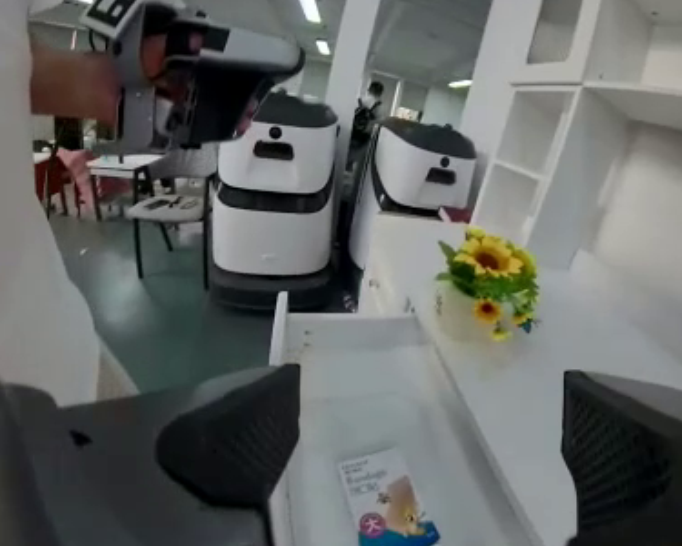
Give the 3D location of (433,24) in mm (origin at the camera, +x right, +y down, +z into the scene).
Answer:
(971, -3174, 2533)

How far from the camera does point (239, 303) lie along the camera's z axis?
4.572 ft

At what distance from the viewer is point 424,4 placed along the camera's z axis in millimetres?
2039

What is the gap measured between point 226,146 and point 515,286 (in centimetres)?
120.3

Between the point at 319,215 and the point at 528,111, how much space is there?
3.235ft

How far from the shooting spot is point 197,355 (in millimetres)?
1224

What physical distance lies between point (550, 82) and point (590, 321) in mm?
620

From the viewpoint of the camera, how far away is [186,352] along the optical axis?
1237mm

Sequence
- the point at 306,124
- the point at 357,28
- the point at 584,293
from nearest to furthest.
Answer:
1. the point at 584,293
2. the point at 306,124
3. the point at 357,28

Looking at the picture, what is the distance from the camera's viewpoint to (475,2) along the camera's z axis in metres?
1.655

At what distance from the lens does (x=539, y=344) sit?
15.32 inches

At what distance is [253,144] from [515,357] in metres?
1.167

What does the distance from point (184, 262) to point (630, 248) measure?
2259mm

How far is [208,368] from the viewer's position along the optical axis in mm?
1175

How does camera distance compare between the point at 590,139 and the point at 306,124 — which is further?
the point at 306,124

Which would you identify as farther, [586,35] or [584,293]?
[584,293]

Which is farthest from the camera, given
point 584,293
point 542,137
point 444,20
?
point 444,20

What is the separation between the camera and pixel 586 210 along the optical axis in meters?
0.545

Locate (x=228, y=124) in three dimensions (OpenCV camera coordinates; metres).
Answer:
(-0.108, -0.128, 0.231)

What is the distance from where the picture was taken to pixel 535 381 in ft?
1.057

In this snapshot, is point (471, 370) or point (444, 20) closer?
point (471, 370)

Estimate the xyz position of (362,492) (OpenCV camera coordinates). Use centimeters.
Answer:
(1.0, 27.1, 30.1)

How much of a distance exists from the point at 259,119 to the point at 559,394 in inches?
49.59
